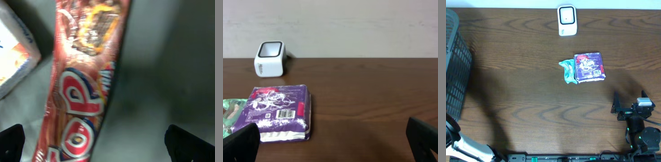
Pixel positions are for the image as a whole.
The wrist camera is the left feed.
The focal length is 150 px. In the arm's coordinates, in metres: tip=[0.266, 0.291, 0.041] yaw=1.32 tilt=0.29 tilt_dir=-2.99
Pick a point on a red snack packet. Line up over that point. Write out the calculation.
Red snack packet: at (84, 76)
Going straight down, the gripper lands at: (93, 129)
Offset right in the image: about -0.005 m
Offset up in the image: about 0.037 m
Image right, in the arm's axes = (cos(yaw), sin(yaw)) = (cos(1.32), sin(1.32)) = (0.248, 0.969)
Image up, in the arm's axes = (-sin(yaw), cos(yaw)) = (-0.969, 0.248)
Move = offset right * image right + offset up * image up = -0.005 * (0.248, 0.969) + 0.037 * (-0.969, 0.248) = (-0.037, 0.004) m
Goal = tip + move = (0.266, 0.291) + (-0.037, 0.004) = (0.229, 0.295) m
Distance to move = sqrt((-0.037)^2 + 0.004^2) = 0.037 m
Lined up before moving (within 0.02 m)? 0.037 >= 0.02, so no
